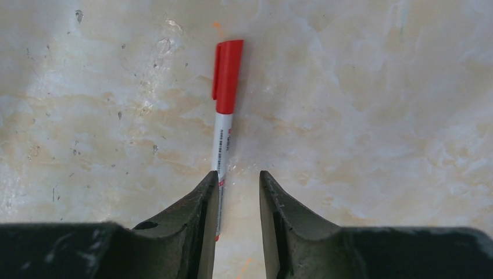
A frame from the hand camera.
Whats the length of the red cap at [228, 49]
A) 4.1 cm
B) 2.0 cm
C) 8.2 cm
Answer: A
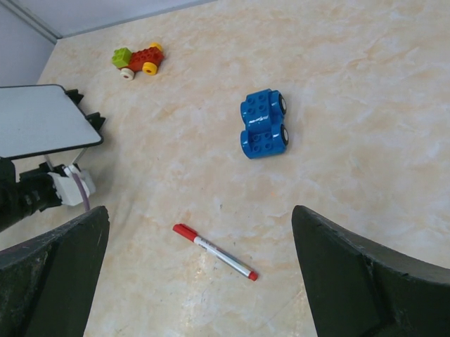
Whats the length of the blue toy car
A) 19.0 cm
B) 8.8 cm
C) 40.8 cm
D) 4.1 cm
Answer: B
